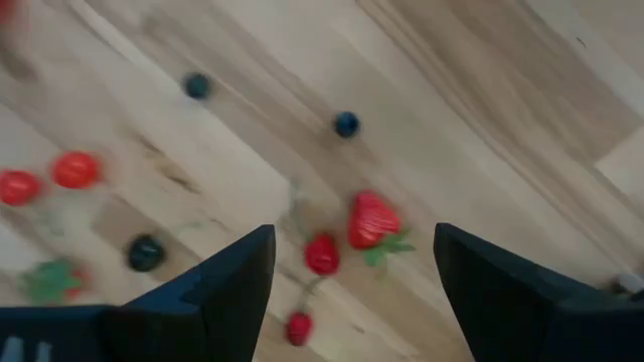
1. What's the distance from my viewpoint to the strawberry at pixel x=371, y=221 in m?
0.194
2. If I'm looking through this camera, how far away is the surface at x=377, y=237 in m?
0.195
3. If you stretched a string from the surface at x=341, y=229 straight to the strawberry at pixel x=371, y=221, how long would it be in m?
0.030
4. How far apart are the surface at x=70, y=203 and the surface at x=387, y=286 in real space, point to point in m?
0.237
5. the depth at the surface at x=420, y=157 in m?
0.199
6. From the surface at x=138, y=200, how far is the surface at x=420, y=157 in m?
0.195
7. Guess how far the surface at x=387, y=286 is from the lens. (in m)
0.225
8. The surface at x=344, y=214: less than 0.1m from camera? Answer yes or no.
no
